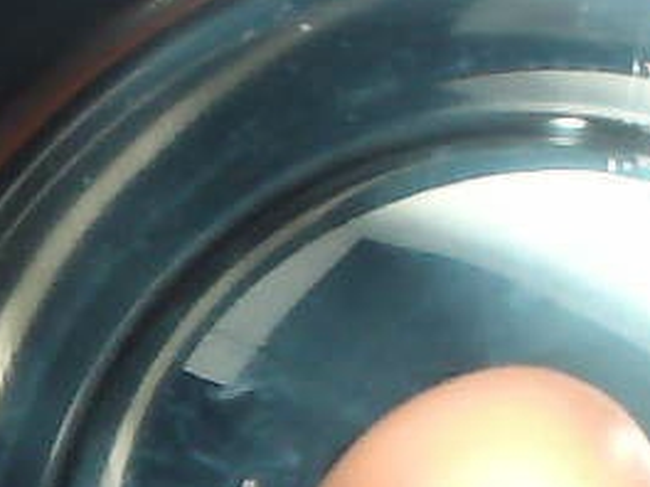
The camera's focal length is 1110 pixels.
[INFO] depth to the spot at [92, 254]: 6.5 in.
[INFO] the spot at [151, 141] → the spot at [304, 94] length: 0.9 in.
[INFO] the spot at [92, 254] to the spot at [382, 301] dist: 1.8 in.
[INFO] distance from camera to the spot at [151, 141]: 6.4 in.
